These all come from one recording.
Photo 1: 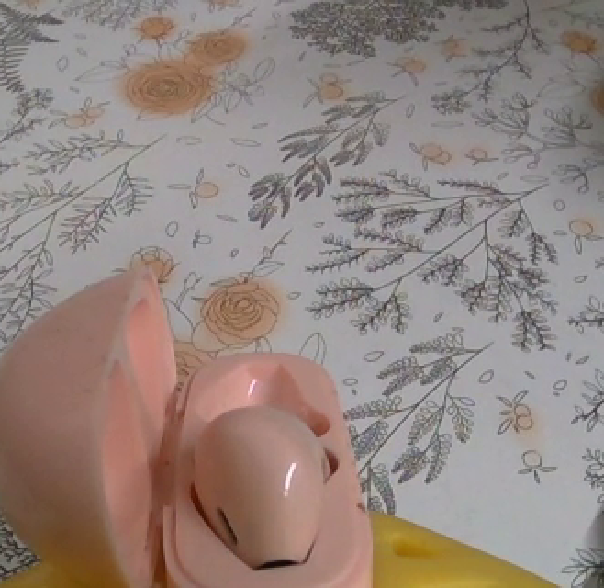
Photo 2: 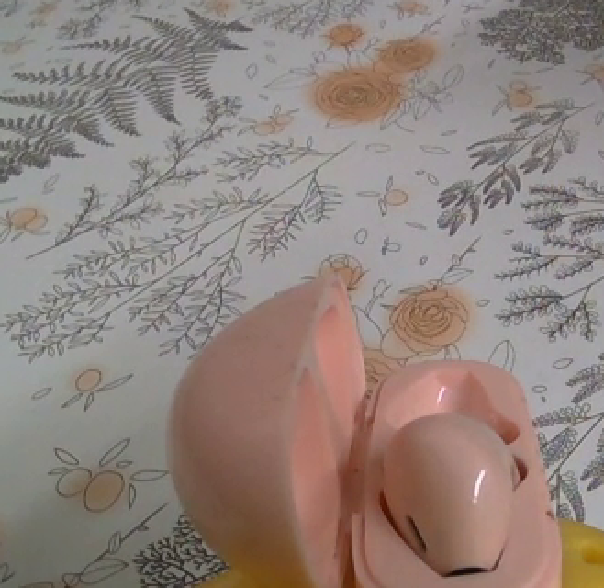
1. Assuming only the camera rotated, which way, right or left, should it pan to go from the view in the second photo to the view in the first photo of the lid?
Right
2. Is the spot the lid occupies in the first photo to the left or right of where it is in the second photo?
Left
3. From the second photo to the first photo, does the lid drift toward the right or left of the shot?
Left
